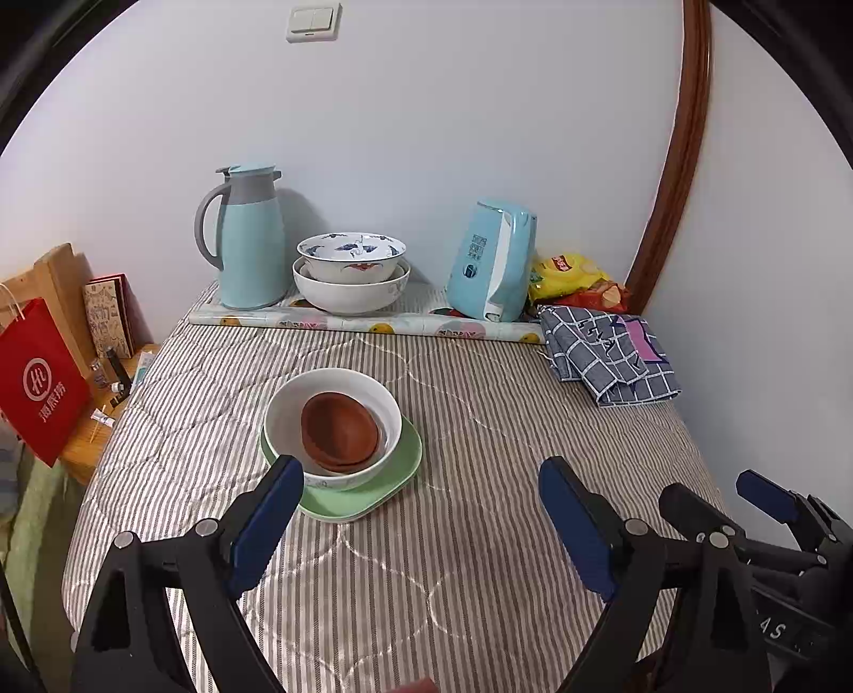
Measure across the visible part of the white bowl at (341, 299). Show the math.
Physical size ≈ 16.6 cm
Edge pixels: (296, 285), (404, 288)
Size in pixels = √((404 − 296)² + (288 − 285)²) = 108 px
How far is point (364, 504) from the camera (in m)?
0.270
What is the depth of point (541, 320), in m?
0.520
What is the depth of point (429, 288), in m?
0.646
